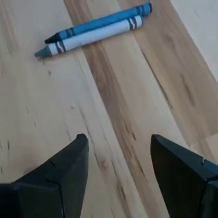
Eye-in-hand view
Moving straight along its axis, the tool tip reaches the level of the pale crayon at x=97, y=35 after 7 cm.
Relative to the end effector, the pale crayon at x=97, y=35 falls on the left.
